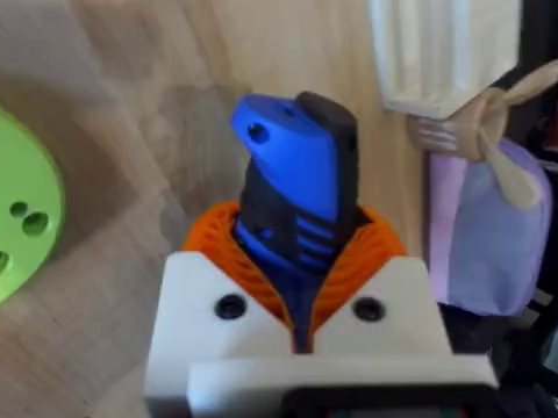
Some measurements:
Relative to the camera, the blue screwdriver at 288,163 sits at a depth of 156 mm.
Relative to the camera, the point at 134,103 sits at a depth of 192 mm.
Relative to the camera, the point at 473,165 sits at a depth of 342 mm.
